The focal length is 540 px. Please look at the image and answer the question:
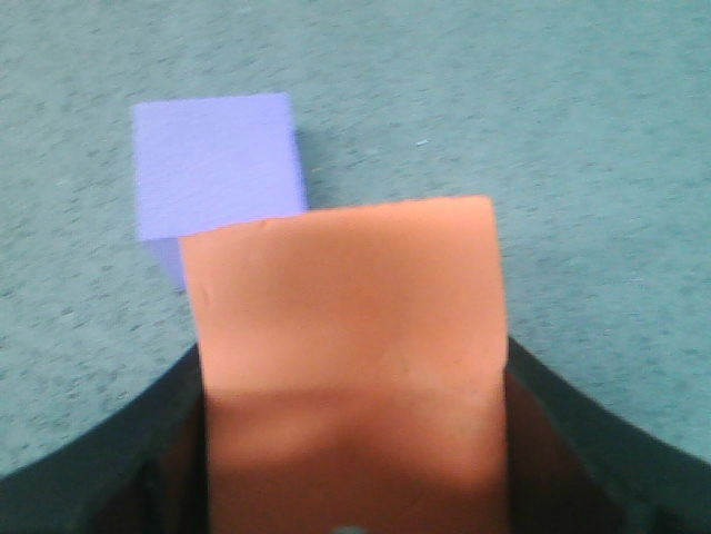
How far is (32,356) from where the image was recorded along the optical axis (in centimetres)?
23.6

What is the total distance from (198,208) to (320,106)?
116mm

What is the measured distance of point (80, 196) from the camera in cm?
26.6

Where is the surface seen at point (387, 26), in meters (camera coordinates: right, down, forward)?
(0.018, -0.125, 0.318)

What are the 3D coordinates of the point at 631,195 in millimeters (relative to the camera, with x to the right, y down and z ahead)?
(142, -24, 283)

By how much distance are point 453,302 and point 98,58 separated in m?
0.278

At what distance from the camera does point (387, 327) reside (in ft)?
0.314

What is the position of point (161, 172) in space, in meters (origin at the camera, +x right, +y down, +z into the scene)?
(-0.073, -0.026, 0.206)

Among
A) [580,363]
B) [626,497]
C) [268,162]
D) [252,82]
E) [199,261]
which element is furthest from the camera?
[252,82]

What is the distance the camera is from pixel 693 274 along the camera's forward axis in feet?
0.875

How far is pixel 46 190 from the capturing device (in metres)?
0.266

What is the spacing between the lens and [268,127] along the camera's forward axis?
21.6cm

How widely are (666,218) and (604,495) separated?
250 mm

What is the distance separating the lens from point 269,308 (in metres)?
0.094

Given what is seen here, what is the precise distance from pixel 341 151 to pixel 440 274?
0.192 meters

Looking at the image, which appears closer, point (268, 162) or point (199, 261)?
point (199, 261)

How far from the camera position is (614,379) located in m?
0.243

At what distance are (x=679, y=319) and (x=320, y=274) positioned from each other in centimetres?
22.8

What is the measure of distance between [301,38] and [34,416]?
228 mm

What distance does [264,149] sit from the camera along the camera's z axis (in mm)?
212

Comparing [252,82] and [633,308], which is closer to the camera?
[633,308]

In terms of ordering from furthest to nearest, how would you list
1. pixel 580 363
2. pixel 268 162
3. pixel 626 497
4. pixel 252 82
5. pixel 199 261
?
pixel 252 82 → pixel 580 363 → pixel 268 162 → pixel 199 261 → pixel 626 497

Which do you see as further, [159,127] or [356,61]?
[356,61]
